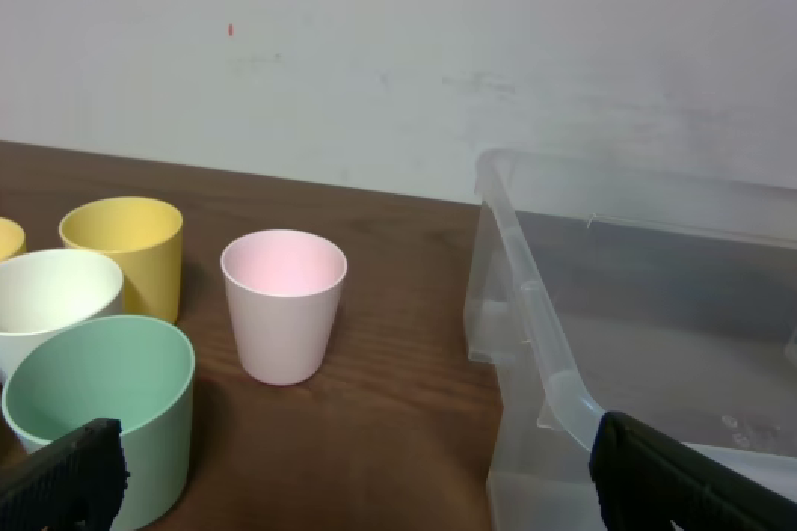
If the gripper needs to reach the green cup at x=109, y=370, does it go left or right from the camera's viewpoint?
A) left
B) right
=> A
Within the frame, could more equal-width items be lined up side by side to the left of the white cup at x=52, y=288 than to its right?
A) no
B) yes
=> A
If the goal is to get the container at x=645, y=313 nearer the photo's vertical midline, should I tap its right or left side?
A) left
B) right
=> B
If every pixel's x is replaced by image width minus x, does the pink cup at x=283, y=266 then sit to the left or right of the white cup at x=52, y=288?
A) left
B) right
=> A
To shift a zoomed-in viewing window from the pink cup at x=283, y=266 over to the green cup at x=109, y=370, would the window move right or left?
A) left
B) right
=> A
